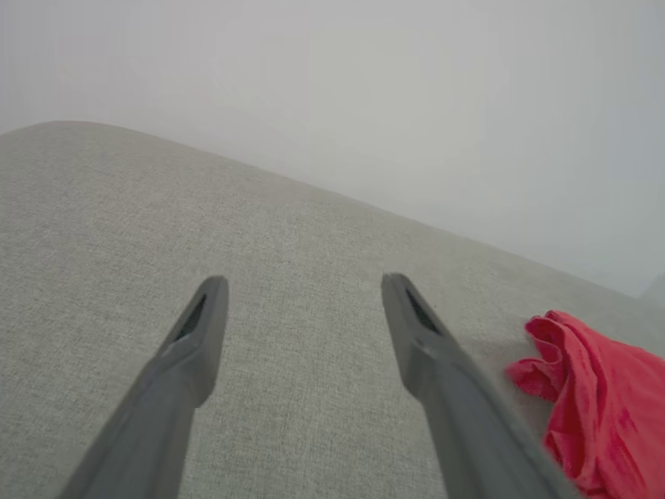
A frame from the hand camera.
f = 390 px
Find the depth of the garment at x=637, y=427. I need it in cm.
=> about 24.6 centimeters
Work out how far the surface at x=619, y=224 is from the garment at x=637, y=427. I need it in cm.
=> about 56.4 centimeters
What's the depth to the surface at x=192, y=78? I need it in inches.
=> about 21.6 inches
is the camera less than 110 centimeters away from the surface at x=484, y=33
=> yes
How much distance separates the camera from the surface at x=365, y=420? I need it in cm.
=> about 22.2 centimeters
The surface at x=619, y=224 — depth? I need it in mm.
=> about 690 millimeters
